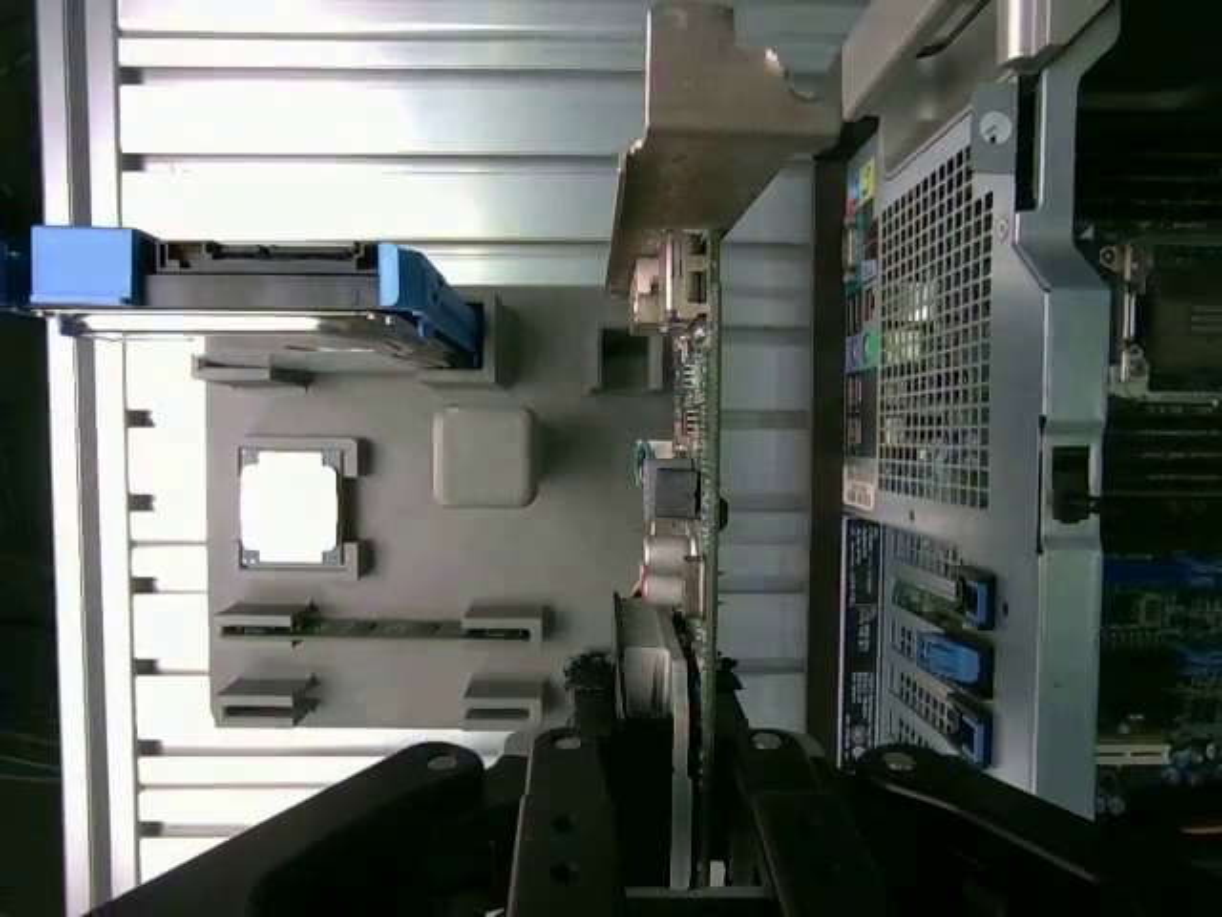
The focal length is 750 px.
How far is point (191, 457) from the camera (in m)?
0.36
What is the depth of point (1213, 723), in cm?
34.9
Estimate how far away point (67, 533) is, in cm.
35.7
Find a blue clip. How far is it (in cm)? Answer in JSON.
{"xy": [86, 266], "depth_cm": 19.4}
